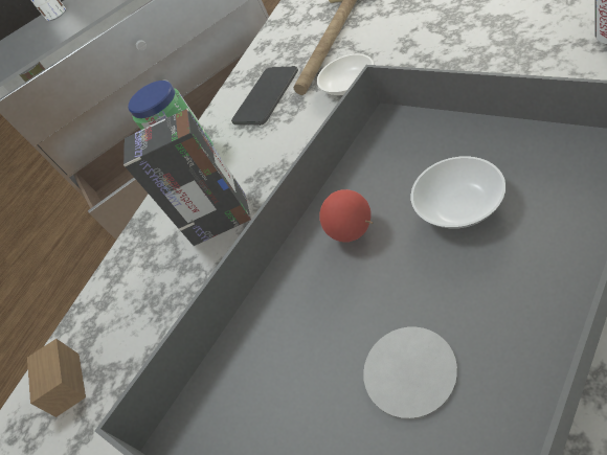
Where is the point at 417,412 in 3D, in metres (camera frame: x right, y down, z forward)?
(0.111, 0.179, 0.536)

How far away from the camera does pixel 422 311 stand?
60.5 cm

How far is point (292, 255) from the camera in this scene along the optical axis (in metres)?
0.73

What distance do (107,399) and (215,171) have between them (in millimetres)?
317

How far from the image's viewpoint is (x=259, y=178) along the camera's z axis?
857 millimetres

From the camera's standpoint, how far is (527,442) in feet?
1.60

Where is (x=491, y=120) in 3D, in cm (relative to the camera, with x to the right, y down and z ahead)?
(26.3, -14.9, 74.3)

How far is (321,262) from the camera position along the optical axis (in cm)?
70.1

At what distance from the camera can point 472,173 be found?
680 millimetres

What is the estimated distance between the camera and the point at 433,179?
2.276 ft

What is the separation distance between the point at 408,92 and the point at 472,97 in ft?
0.33

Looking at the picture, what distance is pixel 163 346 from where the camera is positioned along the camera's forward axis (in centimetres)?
62.1

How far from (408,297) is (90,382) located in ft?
1.40

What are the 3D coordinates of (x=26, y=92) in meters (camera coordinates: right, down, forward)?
(-0.703, -0.344, 1.384)

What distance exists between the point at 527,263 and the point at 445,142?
229mm

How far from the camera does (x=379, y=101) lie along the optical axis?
2.806ft

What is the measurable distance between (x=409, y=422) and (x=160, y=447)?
0.28 metres
